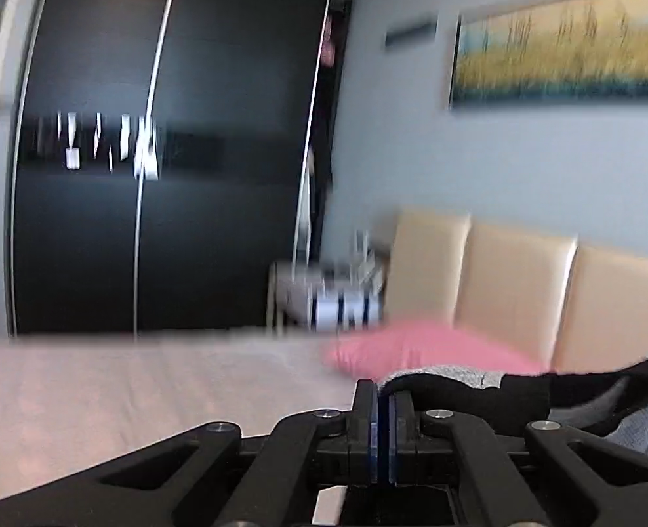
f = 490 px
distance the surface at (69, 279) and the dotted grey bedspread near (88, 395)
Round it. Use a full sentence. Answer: A string stretched from the surface at (69, 279) to the dotted grey bedspread near (88, 395) would measure 132 centimeters.
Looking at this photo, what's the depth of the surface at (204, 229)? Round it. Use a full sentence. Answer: Measured from the camera, the surface at (204, 229) is 252 centimeters away.
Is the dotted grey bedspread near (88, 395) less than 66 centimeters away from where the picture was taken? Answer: No
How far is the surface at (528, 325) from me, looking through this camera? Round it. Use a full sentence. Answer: Measured from the camera, the surface at (528, 325) is 139 centimeters away.
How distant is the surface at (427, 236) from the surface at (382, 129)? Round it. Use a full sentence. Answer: From the surface at (382, 129) to the surface at (427, 236) it is 73 centimeters.
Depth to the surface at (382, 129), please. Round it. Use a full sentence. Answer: The distance between the lens and the surface at (382, 129) is 231 centimeters.
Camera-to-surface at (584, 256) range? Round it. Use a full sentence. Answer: In camera coordinates, the surface at (584, 256) has a depth of 122 centimeters.
